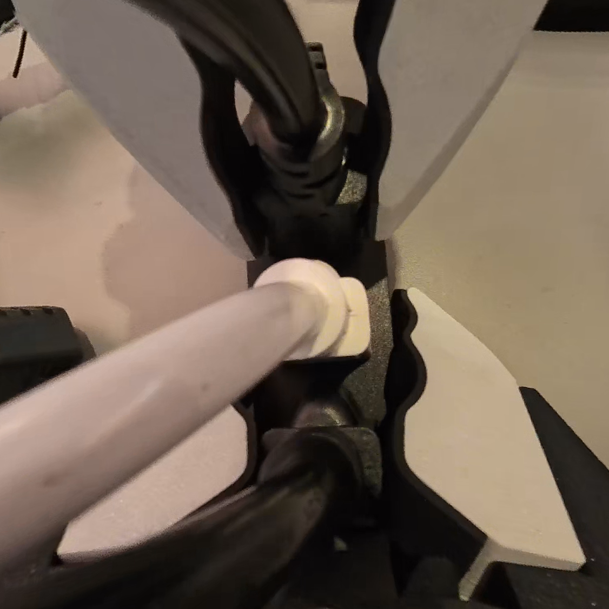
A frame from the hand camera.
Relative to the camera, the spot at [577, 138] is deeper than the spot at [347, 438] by 8.2 cm.
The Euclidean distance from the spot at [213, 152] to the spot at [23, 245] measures 11.9 cm.
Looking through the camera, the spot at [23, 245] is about 16.2 cm away.
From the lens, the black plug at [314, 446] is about 7.4 cm away.
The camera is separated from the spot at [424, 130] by 7.3 cm.
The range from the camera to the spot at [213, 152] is 7.8 cm.
